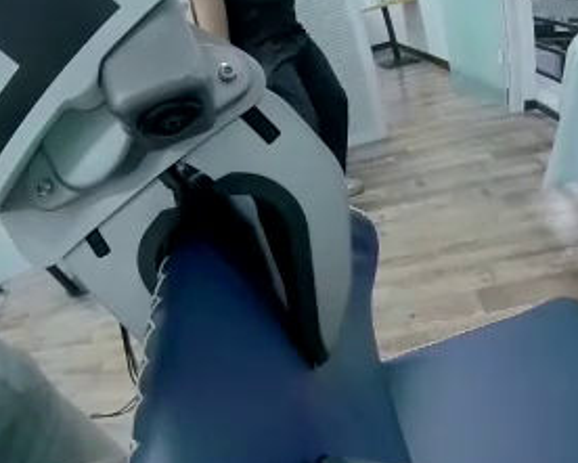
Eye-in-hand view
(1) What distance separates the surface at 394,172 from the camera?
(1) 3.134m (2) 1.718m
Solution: (2)
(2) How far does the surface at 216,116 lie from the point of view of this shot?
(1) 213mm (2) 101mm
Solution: (2)
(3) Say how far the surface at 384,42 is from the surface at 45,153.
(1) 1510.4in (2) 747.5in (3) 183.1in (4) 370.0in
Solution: (3)
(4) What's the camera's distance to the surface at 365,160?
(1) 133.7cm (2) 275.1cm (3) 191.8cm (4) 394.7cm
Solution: (3)
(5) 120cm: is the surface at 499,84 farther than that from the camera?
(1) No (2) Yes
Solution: (2)
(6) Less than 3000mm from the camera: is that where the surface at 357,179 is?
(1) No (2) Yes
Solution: (2)
